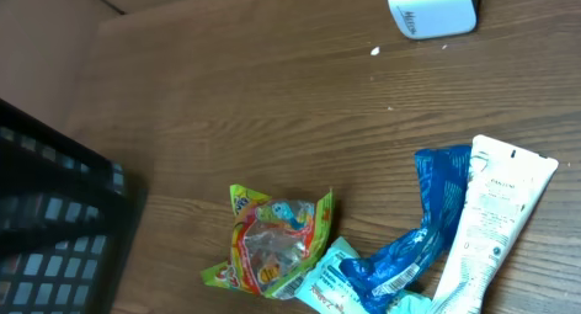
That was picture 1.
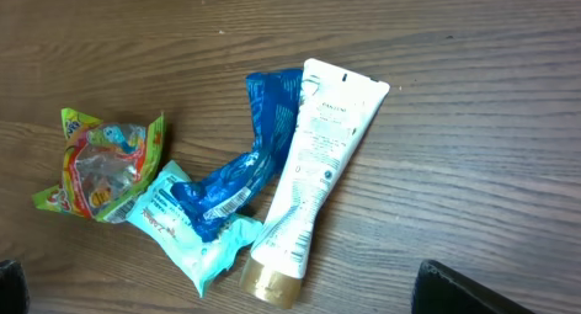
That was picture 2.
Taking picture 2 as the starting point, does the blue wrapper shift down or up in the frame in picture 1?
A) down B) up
A) down
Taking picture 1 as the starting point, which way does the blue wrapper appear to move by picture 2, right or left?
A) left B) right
A) left
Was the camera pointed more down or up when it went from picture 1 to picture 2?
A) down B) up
A) down
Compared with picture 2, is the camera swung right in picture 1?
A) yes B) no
B) no
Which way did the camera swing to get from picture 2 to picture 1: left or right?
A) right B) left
B) left
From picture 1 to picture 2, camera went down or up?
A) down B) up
A) down
